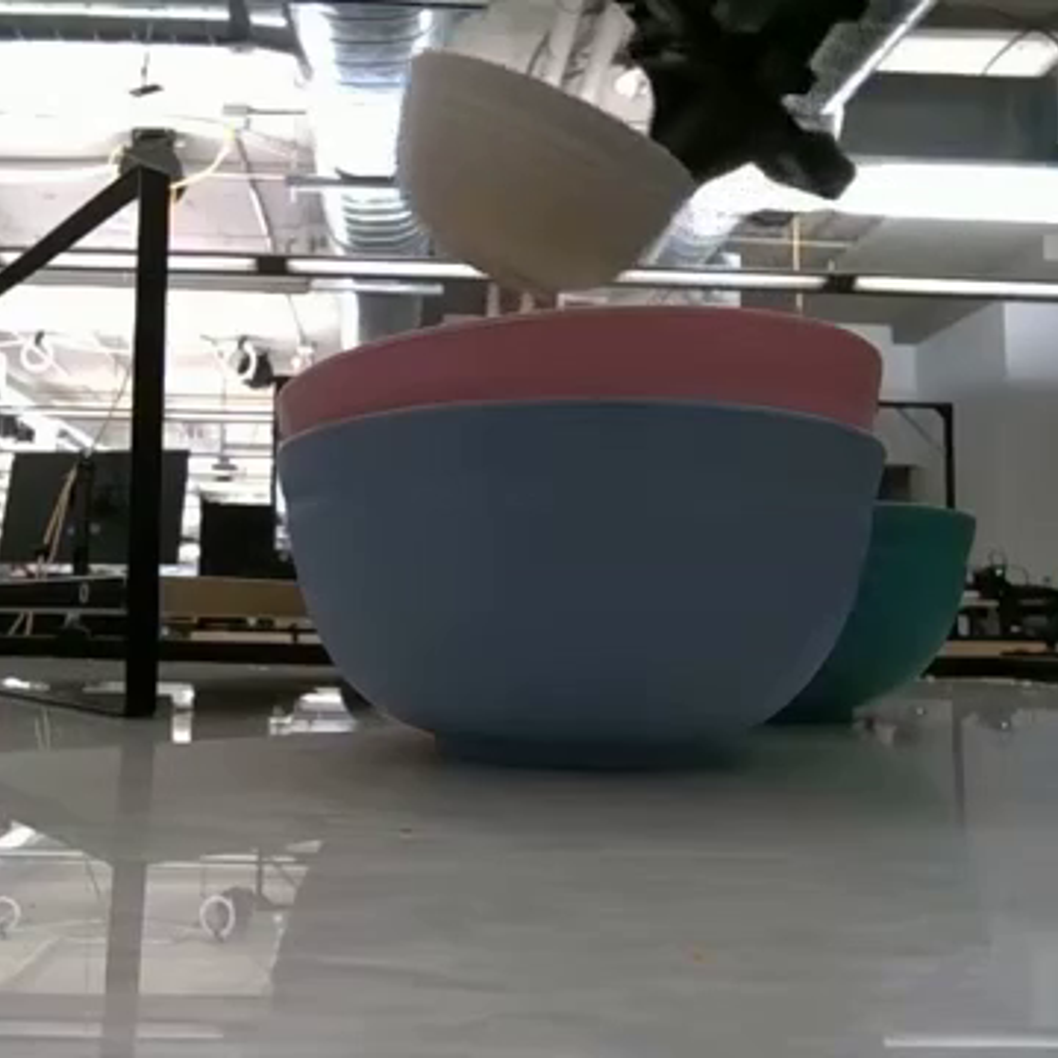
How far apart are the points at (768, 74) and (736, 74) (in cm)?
2.3
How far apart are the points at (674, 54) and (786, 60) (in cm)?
5.5
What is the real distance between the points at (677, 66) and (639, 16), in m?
0.08
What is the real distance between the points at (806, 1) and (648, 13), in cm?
9.1
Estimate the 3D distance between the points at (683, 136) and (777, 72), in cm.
5.9
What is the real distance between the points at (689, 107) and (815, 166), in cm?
8.5
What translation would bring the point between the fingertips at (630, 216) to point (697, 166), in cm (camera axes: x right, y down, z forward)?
3.1, -2.1, -1.5
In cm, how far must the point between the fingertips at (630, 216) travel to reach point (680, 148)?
4.2
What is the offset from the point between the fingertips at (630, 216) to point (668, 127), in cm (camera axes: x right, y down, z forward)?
1.4, -3.7, -2.2
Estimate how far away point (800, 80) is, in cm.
47.7
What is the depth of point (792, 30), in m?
0.46
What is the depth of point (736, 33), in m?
0.47
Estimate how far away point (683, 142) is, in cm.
47.7
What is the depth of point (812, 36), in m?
0.47
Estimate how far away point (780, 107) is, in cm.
49.2
